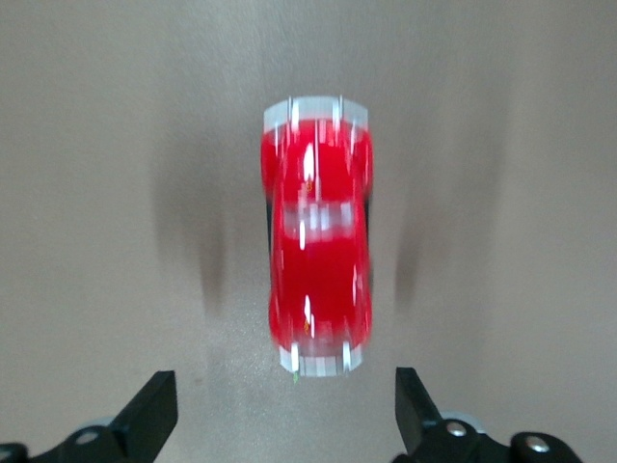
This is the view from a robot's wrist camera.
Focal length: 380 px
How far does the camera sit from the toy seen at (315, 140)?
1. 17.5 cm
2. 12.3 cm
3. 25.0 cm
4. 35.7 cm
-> 2
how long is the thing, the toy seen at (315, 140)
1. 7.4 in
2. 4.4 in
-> 2
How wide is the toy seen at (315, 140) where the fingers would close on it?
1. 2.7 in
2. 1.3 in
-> 2
